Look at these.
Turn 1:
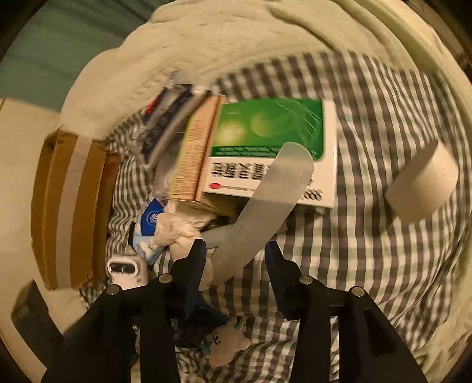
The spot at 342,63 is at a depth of 4.9 inches.
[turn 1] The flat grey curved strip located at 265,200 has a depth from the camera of 4.1 inches.
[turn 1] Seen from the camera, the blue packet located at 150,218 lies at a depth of 7.8 inches.
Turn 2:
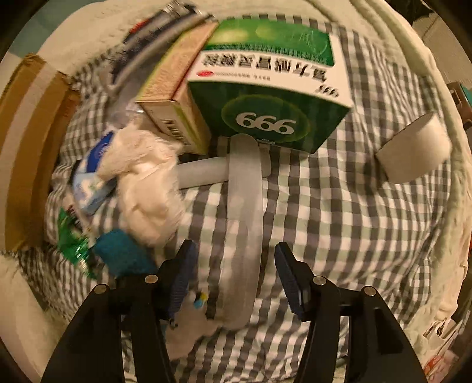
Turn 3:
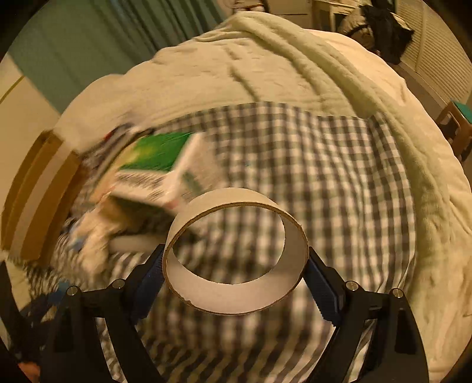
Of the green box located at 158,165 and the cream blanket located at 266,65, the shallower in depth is the green box.
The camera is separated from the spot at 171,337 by 5.7 inches.
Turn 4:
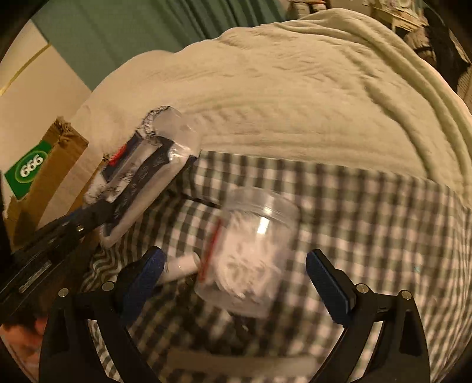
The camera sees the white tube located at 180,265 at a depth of 6.2 inches.
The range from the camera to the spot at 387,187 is 4.4 inches.
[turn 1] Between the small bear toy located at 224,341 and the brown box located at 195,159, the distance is 8.1 inches.
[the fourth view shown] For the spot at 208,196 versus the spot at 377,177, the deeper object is the spot at 208,196.
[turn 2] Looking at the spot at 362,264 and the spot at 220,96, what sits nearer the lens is the spot at 220,96.
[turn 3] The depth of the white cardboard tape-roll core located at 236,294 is 4.6 inches.
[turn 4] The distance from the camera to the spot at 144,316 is 5.4 inches.
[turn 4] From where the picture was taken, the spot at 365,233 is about 5.0 inches away.
